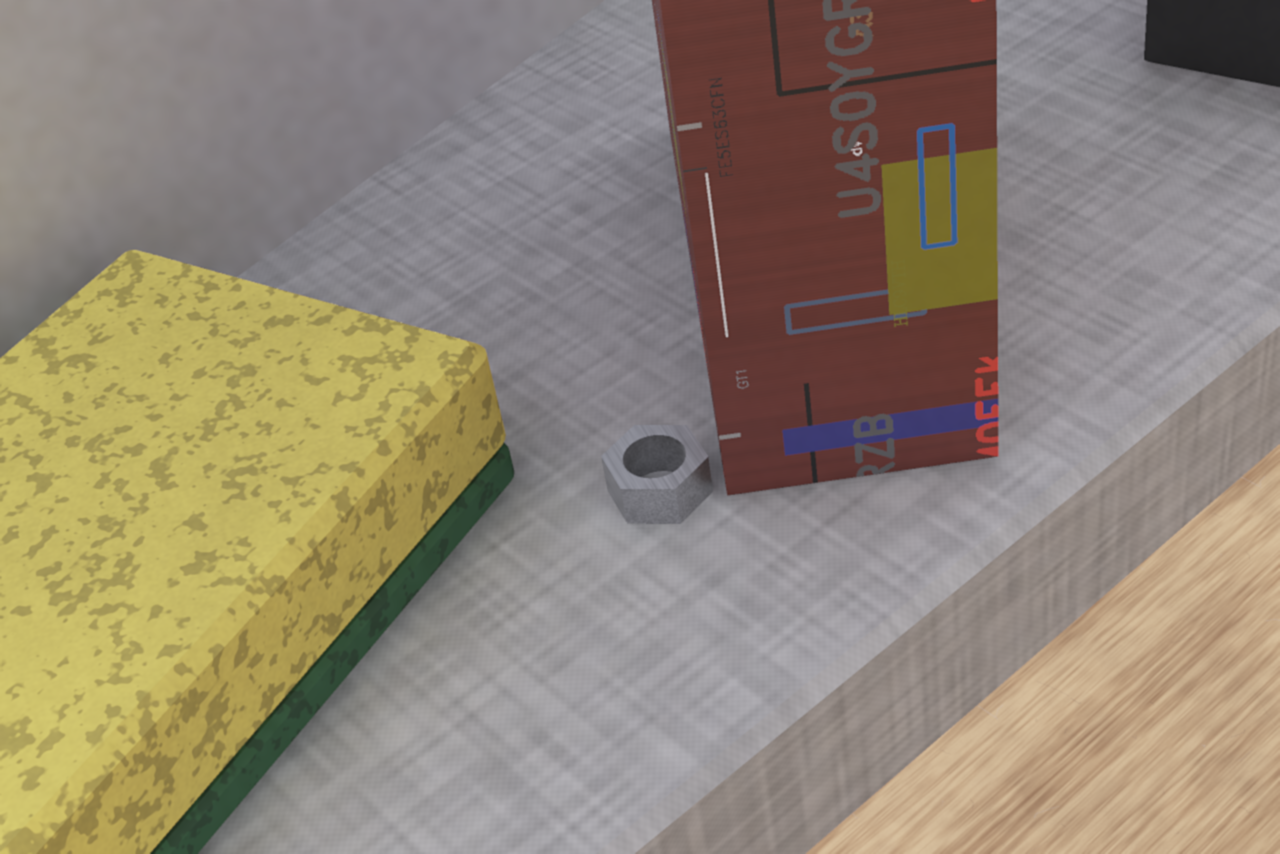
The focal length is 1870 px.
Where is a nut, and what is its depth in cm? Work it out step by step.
Location: (651, 457)
Endpoints: (604, 474), (710, 474)
Size in the image = 710 - 604 = 106 px
Actual size ≈ 1.4 cm
Distance = focal length * actual size / size in the image = 1870 * 1.4 / 106 = 24.7 cm
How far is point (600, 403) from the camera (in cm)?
27.4
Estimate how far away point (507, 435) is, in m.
0.271
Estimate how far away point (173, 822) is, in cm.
21.5
